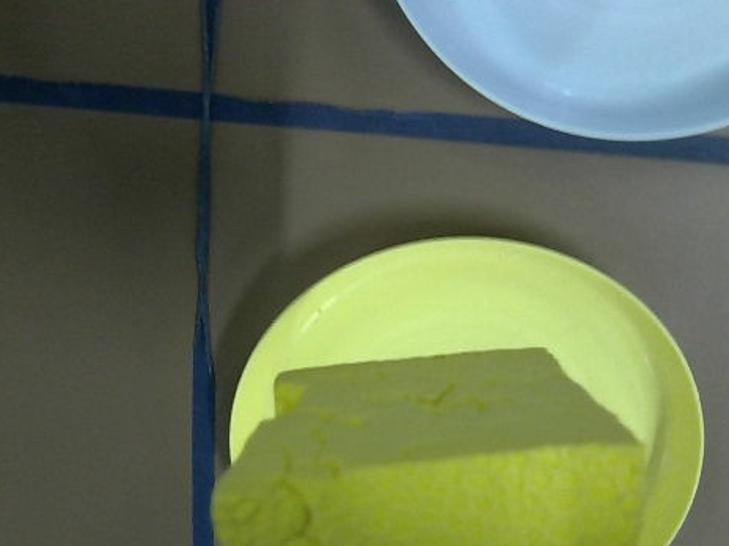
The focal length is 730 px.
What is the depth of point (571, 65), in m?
0.26
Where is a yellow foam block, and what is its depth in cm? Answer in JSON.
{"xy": [431, 512], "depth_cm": 10.9}
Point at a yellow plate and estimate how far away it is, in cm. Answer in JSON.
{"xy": [456, 292], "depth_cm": 29.4}
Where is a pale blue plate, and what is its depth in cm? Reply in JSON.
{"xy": [687, 33], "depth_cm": 25.7}
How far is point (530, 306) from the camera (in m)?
0.29
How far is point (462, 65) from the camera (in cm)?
25.3
